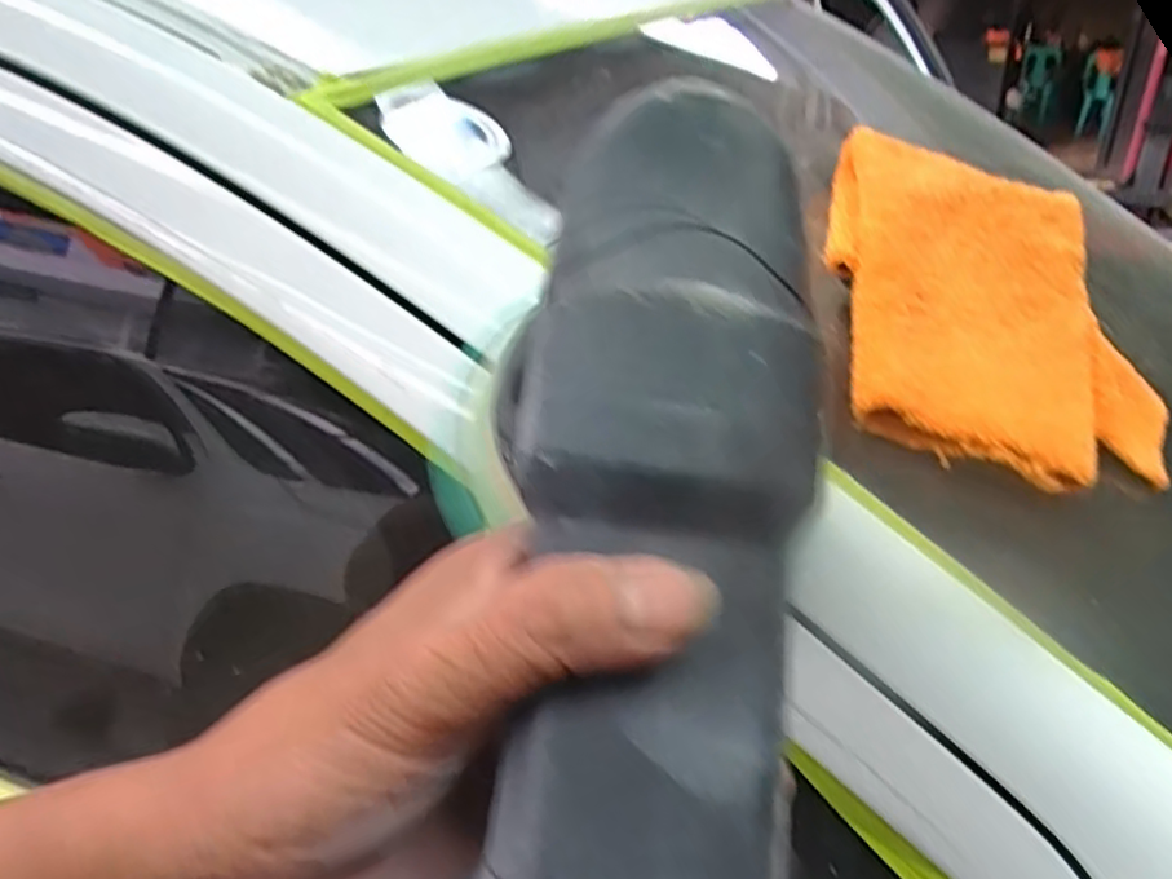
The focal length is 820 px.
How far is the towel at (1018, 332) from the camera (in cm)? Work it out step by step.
Edge pixels: (940, 152), (942, 466)
Actual size ≈ 17.2 cm
Apparent size = sqrt((942 - 940)^2 + (466 - 152)^2) = 314 px
Distance = focal length * actual size / apparent size = 820 * 17.2 / 314 = 44.9 cm
